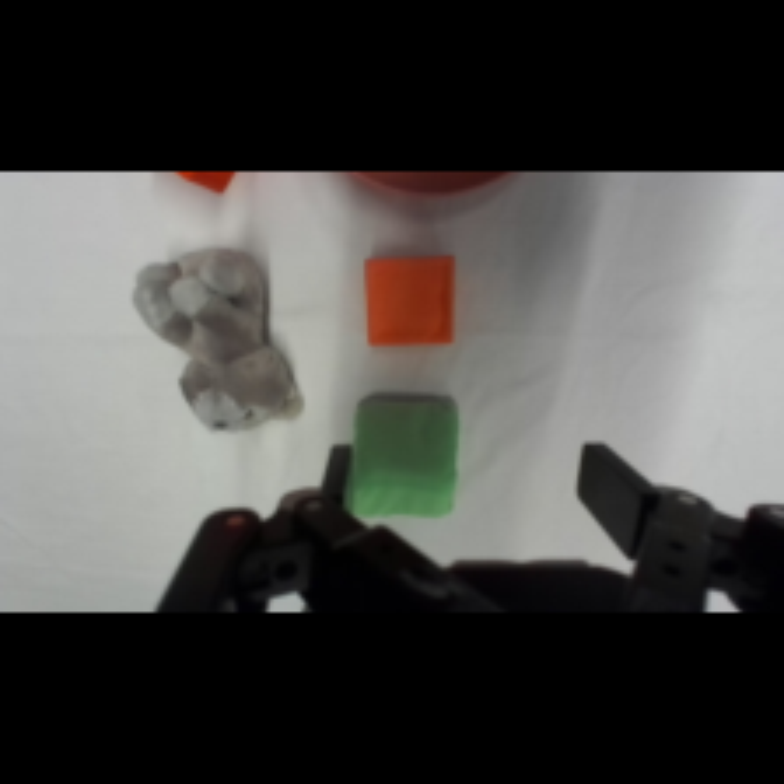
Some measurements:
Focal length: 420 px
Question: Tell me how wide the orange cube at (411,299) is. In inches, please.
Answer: 2.2 inches

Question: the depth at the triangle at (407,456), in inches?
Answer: 12.4 inches

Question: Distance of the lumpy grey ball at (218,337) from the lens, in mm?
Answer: 281 millimeters

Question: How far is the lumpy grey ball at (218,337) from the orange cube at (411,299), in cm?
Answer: 13.0 centimeters

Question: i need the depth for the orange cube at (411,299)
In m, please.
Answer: 0.270 meters

